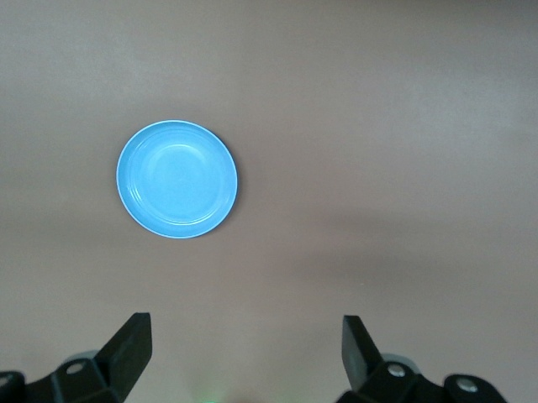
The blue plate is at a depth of 54.8 centimeters.
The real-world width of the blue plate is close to 19.8 centimeters.
